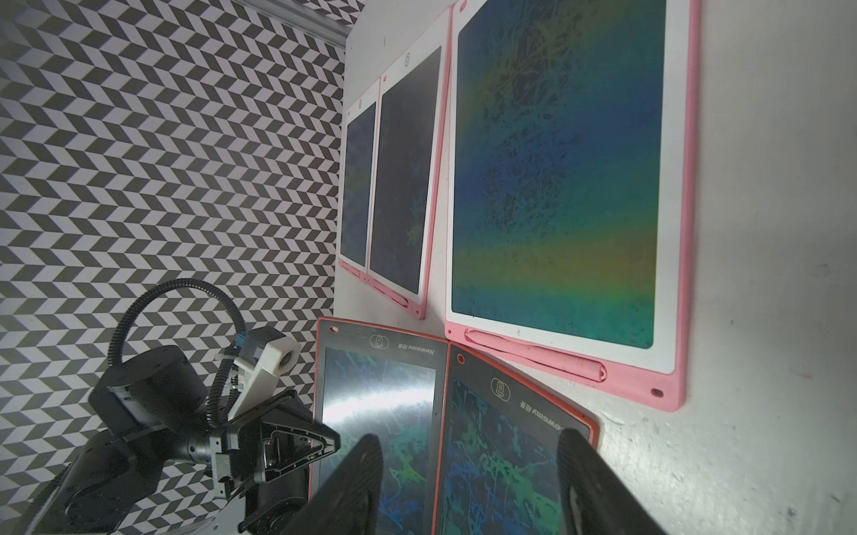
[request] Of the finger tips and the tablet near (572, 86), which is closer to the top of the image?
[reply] the tablet near (572, 86)
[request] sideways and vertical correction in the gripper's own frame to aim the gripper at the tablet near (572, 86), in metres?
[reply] 0.077m right and 0.101m up
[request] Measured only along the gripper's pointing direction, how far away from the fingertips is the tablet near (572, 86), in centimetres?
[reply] 14.2cm
